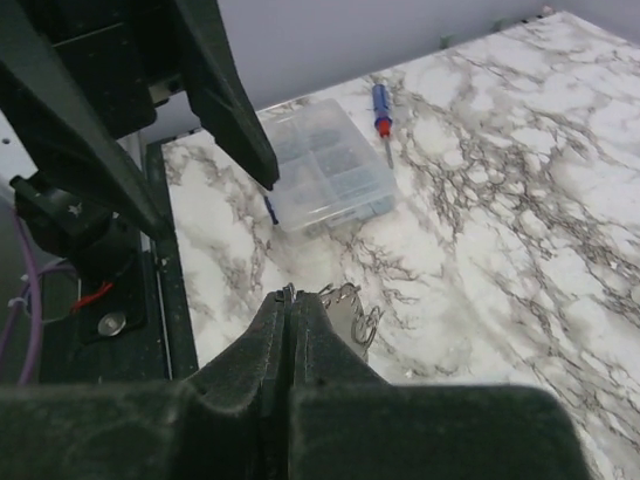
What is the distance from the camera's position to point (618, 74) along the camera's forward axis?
62.7cm

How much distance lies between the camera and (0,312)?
516 mm

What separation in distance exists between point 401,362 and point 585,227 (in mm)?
239

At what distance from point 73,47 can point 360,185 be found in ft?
1.12

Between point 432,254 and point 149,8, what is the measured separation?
0.35 m

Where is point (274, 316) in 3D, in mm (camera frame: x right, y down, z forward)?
(-12, 19, 116)

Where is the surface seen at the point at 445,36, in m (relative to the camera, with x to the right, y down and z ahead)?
(0.217, -0.352, 0.794)

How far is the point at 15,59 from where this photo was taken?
14.9 centimetres

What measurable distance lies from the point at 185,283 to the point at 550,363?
36.4 centimetres

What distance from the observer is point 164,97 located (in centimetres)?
23.1

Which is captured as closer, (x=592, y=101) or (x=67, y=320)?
(x=67, y=320)

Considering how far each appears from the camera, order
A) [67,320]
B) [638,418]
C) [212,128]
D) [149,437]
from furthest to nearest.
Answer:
1. [67,320]
2. [638,418]
3. [212,128]
4. [149,437]

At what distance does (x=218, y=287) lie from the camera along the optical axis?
19.30 inches

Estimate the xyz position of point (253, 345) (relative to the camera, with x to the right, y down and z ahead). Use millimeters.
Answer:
(-14, 22, 96)

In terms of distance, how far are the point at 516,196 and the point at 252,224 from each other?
30.2 cm

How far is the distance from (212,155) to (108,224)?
217 mm

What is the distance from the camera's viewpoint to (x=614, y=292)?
410mm

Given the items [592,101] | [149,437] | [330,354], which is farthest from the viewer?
[592,101]

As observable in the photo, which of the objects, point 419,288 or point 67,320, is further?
point 67,320

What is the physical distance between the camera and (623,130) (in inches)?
21.63

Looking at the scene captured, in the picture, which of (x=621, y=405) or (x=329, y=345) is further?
(x=621, y=405)

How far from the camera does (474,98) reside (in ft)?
2.11

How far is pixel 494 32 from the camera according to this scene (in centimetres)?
81.3
